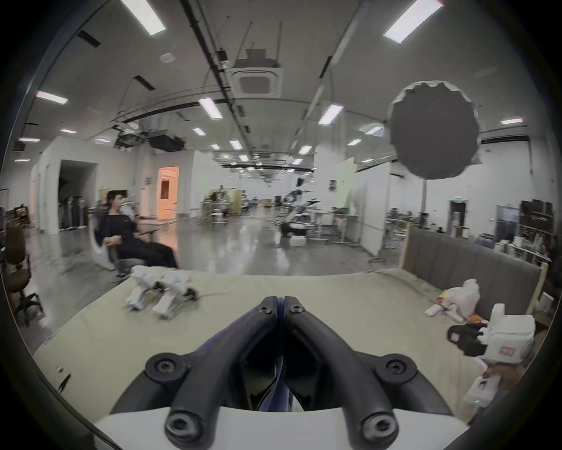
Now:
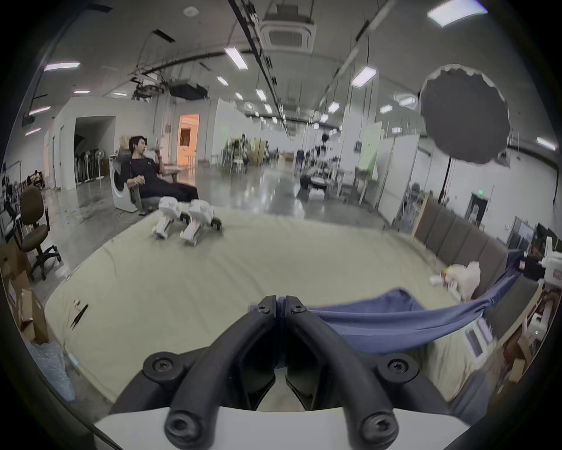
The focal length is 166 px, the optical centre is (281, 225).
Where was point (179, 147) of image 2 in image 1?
[159, 200]
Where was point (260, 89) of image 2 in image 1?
[234, 139]
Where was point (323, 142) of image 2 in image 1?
[299, 187]
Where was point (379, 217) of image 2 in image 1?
[363, 251]
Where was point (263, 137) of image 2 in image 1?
[240, 186]
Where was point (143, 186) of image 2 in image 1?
[120, 246]
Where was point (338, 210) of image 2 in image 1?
[321, 253]
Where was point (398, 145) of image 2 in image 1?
[371, 175]
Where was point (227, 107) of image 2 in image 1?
[204, 158]
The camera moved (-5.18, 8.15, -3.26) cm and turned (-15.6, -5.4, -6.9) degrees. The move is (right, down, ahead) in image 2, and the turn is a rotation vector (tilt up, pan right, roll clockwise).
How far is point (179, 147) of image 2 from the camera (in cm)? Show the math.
In image 1: (159, 200)
Lens distortion: too large to triangulate
Estimated depth ≈ 554.2 cm
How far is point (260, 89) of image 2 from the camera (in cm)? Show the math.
In image 1: (234, 139)
Lens distortion: too large to triangulate
Estimated depth ≈ 534.0 cm
